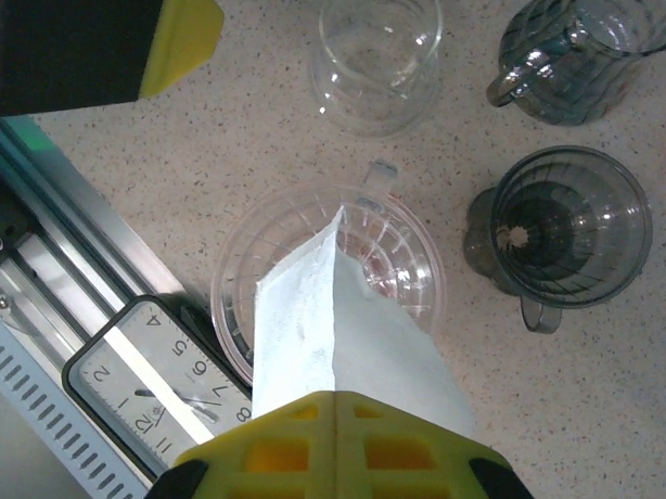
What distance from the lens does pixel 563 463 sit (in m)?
0.345

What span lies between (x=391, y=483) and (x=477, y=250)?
1.014 ft

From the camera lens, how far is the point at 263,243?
0.651 ft

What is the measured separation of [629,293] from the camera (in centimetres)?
35.1

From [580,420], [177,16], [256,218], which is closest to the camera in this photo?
[177,16]

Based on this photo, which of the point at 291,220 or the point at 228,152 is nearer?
the point at 291,220

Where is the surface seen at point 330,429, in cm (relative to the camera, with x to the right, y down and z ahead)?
(0.0, 3.1, 7.2)

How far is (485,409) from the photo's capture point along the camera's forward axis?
348mm

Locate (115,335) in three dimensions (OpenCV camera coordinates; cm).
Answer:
(-16.8, 6.6, 32.3)

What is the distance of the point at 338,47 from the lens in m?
0.365

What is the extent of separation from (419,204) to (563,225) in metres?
0.111

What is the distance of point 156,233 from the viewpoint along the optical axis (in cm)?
35.9

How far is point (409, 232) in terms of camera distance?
19.0 cm

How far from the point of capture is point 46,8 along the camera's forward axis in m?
0.088

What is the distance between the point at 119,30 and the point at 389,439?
0.107 metres

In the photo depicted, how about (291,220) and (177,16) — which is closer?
(177,16)

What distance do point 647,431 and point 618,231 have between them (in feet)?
0.600

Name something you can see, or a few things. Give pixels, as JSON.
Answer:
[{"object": "dripper", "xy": [405, 261]}]
